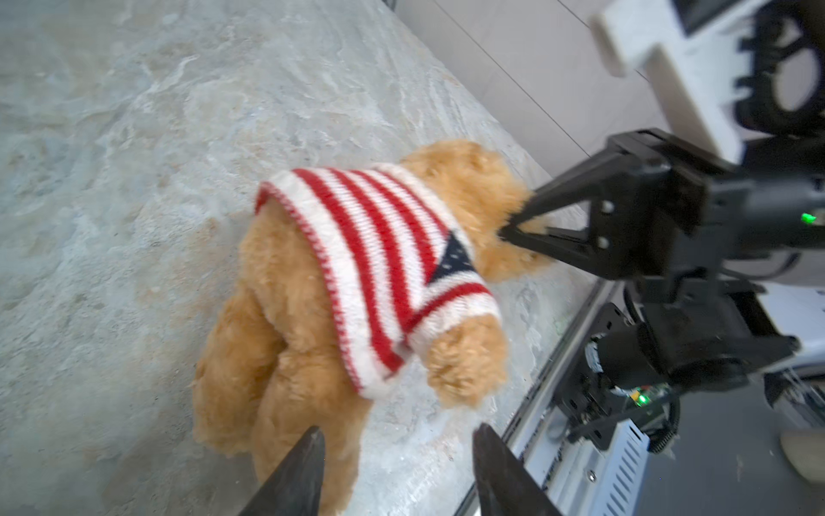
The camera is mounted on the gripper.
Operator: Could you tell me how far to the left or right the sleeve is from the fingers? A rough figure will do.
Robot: Right by 1 inch
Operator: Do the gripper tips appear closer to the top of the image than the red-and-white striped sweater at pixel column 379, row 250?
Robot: No
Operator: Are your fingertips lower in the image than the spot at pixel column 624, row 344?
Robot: Yes
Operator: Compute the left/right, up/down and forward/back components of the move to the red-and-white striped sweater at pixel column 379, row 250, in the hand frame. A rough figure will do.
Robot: Left by 0 inches / up by 2 inches / forward by 2 inches
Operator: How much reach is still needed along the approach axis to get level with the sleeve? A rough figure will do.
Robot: Roughly 2 inches
